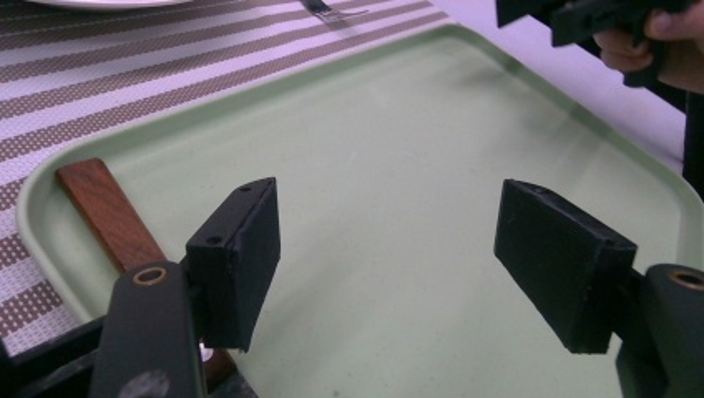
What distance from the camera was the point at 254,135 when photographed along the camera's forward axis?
191mm

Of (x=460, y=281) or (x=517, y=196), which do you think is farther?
(x=460, y=281)

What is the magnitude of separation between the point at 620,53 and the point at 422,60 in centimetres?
15.1

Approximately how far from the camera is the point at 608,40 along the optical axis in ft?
0.89

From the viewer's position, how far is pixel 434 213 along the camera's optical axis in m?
0.20

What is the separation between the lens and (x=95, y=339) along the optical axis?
0.06 m

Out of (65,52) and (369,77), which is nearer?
(65,52)

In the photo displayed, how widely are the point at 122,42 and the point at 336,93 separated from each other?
12.8 centimetres

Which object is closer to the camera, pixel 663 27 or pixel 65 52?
pixel 65 52

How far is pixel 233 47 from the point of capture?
23.8 centimetres

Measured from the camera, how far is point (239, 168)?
0.575ft

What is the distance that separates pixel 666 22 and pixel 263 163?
0.27m

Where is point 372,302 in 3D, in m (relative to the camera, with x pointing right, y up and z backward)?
(0.009, -0.045, -0.156)

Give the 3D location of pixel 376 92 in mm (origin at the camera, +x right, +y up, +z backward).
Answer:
(17, 76, -254)

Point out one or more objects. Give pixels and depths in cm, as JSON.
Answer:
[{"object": "handle", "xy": [103, 213], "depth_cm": 13.0}]

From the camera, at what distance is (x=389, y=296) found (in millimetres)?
160

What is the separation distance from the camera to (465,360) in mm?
153

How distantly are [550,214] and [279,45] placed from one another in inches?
9.03
